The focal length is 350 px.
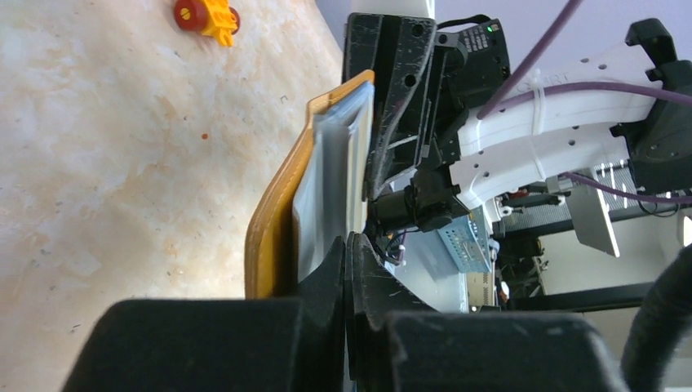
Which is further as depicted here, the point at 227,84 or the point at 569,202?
the point at 569,202

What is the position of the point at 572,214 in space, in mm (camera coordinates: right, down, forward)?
(725, 60, 1149)

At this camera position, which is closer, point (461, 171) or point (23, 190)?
point (23, 190)

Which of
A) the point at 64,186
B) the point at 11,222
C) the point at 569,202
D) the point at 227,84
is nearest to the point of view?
the point at 11,222

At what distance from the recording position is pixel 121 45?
0.259 meters

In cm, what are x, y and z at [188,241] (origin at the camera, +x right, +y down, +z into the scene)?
(-12.4, 3.5, 26.8)

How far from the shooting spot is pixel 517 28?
0.636 m

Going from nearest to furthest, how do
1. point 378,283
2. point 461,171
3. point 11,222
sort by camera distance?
1. point 378,283
2. point 11,222
3. point 461,171

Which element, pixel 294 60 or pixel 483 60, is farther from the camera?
pixel 294 60

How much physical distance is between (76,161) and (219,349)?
0.242 meters

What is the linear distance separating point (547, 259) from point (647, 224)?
1.232 meters

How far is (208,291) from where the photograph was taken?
27.1 centimetres

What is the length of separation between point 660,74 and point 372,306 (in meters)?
0.387

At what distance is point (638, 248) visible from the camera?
434.1 centimetres

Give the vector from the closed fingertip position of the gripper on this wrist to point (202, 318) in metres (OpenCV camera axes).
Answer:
(-0.014, -0.008, -0.116)

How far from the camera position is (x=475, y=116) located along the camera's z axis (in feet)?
1.144

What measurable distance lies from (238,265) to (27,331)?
0.478 ft

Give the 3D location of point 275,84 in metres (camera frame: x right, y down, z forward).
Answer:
(-0.093, -0.136, 0.430)

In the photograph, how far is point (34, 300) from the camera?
179 mm

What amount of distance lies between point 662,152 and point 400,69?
0.331 meters

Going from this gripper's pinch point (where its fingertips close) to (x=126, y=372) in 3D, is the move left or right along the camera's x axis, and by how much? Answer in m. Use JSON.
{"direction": "left", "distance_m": 0.019}

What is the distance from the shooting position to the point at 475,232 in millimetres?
1075

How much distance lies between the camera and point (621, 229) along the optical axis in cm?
457.0

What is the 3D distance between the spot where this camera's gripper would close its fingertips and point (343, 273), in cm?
4.9

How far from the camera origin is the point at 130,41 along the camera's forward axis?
267mm

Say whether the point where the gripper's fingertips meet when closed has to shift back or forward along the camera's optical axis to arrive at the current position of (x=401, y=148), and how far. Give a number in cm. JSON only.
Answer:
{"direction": "forward", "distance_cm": 10.4}

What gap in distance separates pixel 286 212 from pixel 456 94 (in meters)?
0.264
